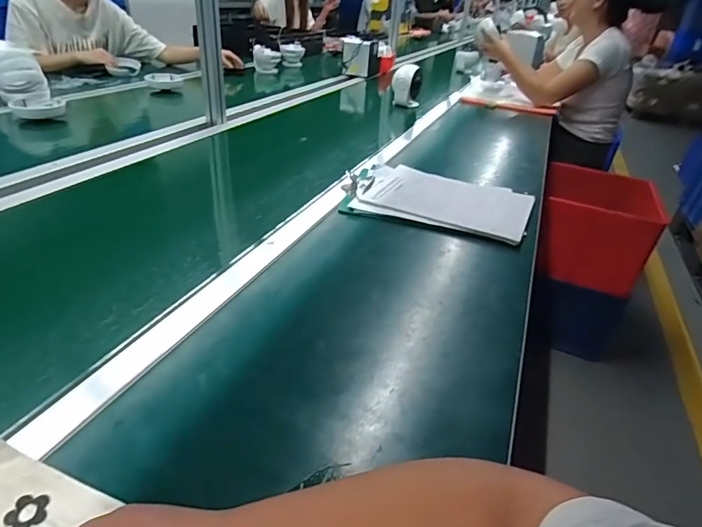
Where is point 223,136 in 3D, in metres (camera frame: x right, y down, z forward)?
(-0.351, -0.349, 1.213)

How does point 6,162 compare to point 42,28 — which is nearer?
point 42,28

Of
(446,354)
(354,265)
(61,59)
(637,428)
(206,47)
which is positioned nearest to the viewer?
(446,354)

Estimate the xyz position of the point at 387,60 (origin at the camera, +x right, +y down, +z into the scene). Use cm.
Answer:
(17.0, -95.9, 207.9)

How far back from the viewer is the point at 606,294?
141.4 cm

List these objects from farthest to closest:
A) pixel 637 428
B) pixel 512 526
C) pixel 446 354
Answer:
pixel 637 428 > pixel 446 354 > pixel 512 526

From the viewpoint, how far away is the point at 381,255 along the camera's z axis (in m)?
0.68

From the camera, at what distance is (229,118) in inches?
47.96

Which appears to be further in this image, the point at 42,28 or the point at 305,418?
the point at 42,28

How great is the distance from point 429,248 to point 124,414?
0.47 meters

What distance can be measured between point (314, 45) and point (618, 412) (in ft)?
7.09

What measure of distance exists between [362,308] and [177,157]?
31.83 inches

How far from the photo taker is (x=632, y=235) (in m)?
1.30

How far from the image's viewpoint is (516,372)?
0.48 m

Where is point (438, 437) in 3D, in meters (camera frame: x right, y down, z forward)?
(0.078, 0.156, 0.395)

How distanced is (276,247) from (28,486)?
40.3 centimetres

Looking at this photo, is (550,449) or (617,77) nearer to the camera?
(550,449)

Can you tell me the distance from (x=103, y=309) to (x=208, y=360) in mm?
164

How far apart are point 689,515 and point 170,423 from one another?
1.37 meters

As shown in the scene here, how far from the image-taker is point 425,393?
44.3 cm

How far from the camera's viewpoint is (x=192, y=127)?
116.6cm

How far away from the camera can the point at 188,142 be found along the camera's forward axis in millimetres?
1144

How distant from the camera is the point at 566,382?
143.2 centimetres
